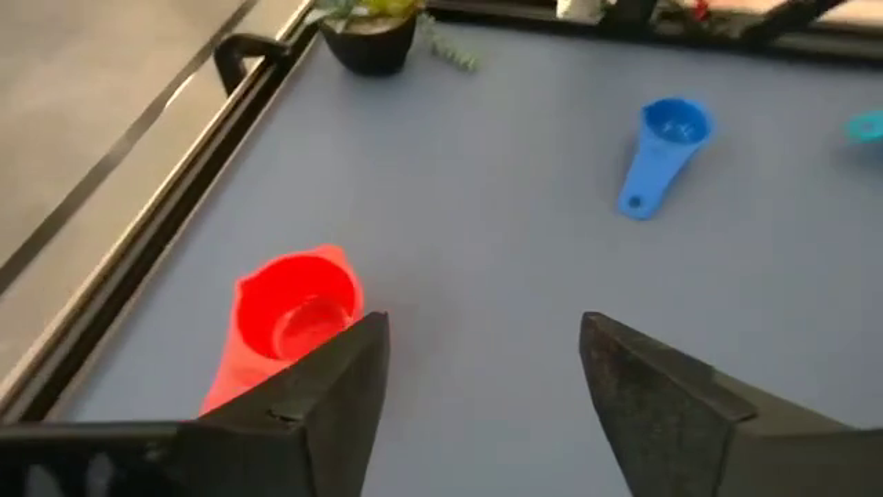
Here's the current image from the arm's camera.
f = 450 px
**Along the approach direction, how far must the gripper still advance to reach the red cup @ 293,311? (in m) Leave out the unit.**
0.179

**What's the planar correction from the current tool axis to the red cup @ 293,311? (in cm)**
11.6 to the left and 8.8 down

